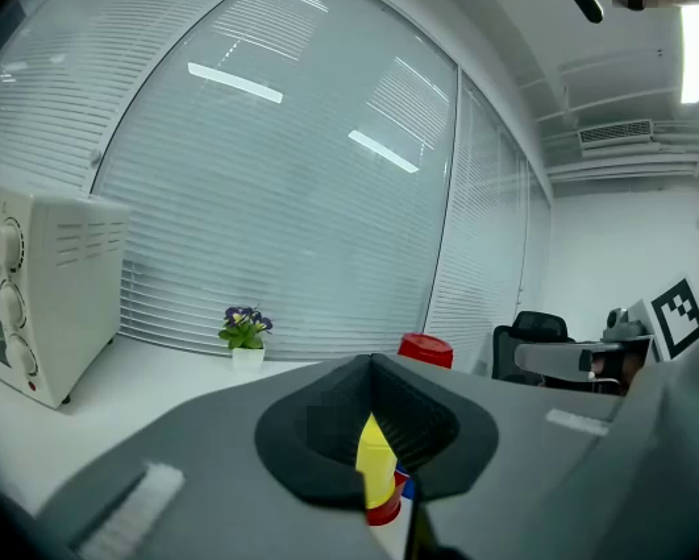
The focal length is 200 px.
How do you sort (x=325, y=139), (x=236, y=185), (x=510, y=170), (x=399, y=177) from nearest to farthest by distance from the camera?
1. (x=236, y=185)
2. (x=325, y=139)
3. (x=399, y=177)
4. (x=510, y=170)

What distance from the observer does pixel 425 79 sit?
584 mm

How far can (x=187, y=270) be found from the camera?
39.8 centimetres

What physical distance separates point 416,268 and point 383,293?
163 millimetres

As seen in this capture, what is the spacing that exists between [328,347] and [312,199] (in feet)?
1.382

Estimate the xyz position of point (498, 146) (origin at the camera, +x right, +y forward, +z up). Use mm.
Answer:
(955, 899, 851)

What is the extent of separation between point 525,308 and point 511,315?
0.372 meters

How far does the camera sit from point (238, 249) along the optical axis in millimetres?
443

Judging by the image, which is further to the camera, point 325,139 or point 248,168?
point 325,139

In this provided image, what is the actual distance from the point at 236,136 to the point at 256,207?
18.9cm

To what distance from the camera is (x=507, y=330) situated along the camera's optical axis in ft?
3.134

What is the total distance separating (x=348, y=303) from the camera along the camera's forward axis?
1.947 feet

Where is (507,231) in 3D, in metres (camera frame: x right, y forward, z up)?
(1.005, 1.009, 0.292)

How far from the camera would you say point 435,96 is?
0.617 metres

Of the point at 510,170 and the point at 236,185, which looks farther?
the point at 510,170

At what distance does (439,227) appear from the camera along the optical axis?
2.323 feet

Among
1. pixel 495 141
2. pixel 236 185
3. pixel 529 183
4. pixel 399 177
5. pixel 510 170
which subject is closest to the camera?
pixel 236 185

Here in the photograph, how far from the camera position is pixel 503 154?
93.7 cm

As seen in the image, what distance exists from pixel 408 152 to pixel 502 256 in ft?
2.912

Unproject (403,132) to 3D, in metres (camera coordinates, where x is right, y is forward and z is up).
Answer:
(0.186, 0.584, 0.533)

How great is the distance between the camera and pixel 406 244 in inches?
25.76

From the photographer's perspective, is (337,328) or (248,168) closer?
(248,168)

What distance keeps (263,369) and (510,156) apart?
1.822 metres
